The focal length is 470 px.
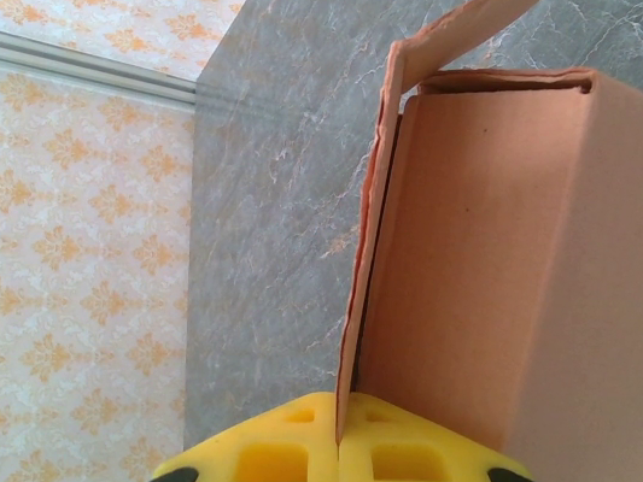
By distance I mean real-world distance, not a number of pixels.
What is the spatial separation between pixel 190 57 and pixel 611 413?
71.1cm

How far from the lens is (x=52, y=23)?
612 millimetres

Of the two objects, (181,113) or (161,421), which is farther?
(181,113)

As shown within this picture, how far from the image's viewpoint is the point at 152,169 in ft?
2.36

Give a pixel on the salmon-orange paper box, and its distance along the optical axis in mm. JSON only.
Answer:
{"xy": [518, 256], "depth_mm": 75}

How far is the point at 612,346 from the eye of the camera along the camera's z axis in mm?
82

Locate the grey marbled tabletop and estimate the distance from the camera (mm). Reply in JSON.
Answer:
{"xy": [278, 194], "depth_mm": 407}

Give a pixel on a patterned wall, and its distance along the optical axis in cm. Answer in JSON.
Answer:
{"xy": [60, 256], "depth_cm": 63.8}

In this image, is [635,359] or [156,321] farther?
[156,321]

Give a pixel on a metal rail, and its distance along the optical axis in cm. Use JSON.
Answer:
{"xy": [72, 62], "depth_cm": 66.9}

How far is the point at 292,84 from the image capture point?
0.40 meters

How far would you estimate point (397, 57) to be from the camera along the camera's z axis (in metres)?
0.07

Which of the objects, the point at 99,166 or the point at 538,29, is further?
the point at 99,166

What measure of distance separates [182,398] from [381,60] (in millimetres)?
565

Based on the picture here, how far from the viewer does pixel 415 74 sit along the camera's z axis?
82 mm

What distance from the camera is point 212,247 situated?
0.56 m

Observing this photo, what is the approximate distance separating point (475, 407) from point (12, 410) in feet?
2.19

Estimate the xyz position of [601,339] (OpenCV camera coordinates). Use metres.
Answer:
(0.049, 0.017, 0.080)

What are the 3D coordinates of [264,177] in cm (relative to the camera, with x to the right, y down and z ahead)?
(-5.2, -5.8, 43.7)

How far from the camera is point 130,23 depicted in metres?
0.61
